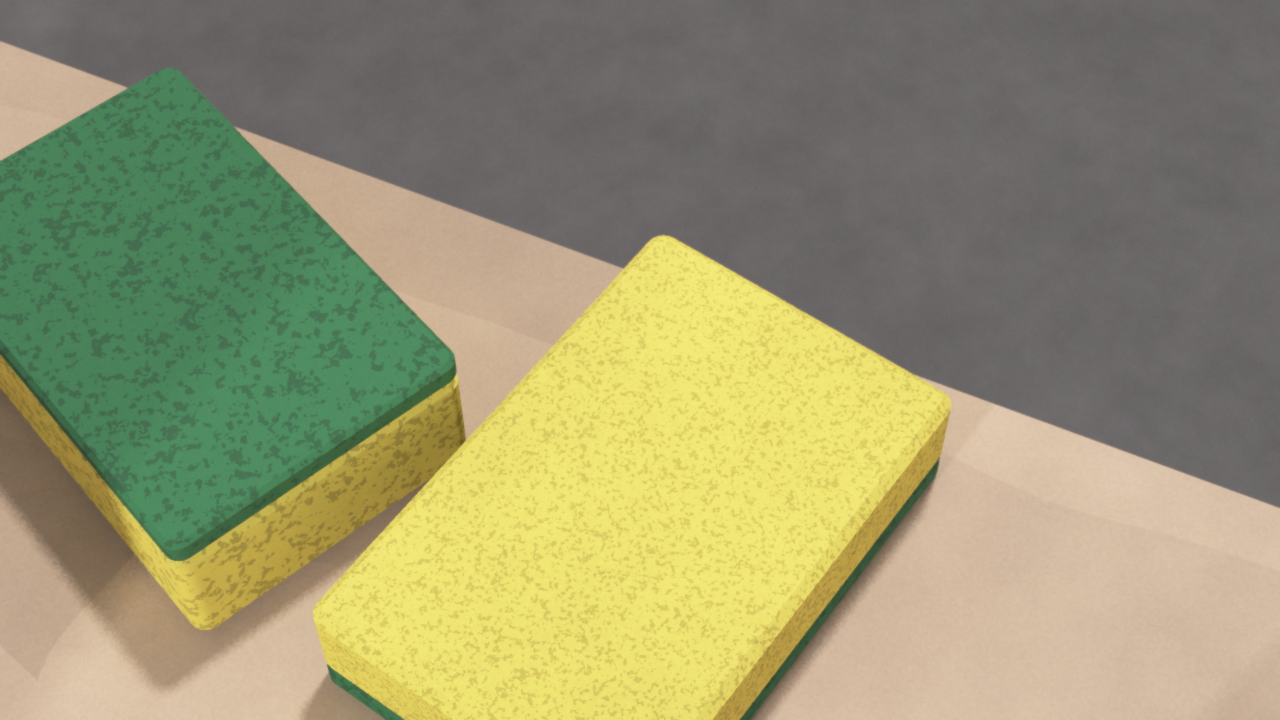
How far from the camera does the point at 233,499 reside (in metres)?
0.37

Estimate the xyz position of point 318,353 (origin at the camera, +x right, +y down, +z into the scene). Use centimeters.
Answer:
(-6.0, -0.1, 38.9)

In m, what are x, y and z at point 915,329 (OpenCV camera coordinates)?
(0.191, -0.021, 1.439)

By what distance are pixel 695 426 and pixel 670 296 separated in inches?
1.20

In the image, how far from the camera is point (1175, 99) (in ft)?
5.11

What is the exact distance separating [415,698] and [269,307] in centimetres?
8.3

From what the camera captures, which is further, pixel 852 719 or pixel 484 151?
pixel 484 151

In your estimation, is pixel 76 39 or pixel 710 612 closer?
pixel 710 612

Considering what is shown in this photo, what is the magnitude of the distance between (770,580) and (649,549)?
0.88 inches

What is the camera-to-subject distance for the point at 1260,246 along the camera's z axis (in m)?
1.48

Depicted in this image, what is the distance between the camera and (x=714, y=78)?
5.159 ft

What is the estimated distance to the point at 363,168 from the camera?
1524mm

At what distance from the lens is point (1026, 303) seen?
1451mm

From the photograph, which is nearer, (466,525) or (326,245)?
(466,525)

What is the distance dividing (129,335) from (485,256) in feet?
0.28

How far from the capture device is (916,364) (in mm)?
1422

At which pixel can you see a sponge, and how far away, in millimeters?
(641, 514), 377 millimeters

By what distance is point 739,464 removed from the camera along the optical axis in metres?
0.38
